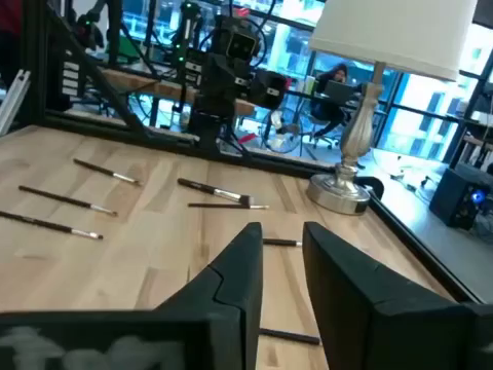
Counting objects from the left edge of the photo, would the dark handle seen at [54, 196] be counted before the thin dark stick seen at [301, 338]?
Answer:
Yes
If you rotated the image a half turn, which side of the dark handle seen at [54, 196] would the thin dark stick seen at [301, 338] be on, right or left?
Answer:
Left
